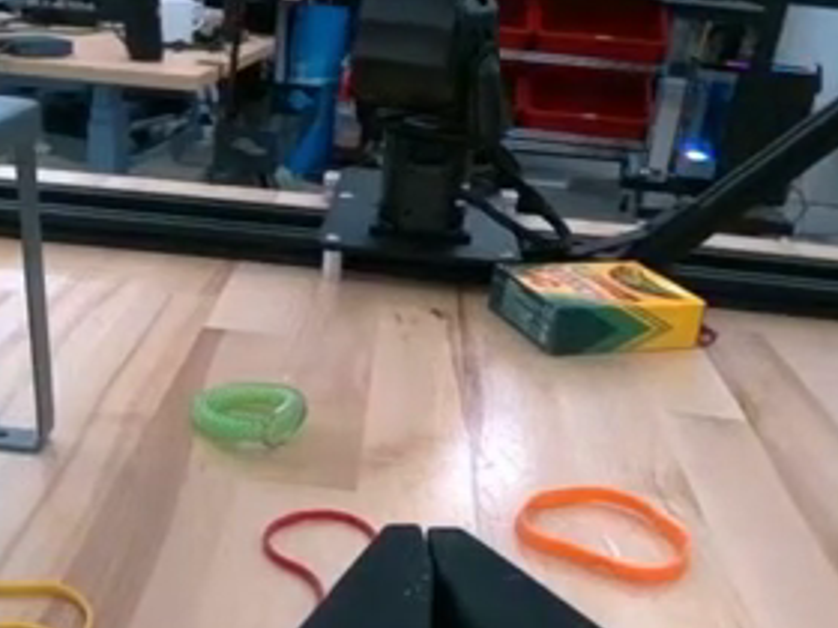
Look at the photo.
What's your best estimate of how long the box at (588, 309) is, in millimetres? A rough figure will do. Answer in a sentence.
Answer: It's 115 mm long.
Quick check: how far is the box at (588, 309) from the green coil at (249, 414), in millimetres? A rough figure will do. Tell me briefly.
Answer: Around 203 mm, point to point.
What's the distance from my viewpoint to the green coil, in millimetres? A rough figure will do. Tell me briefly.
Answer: 429 mm or so.
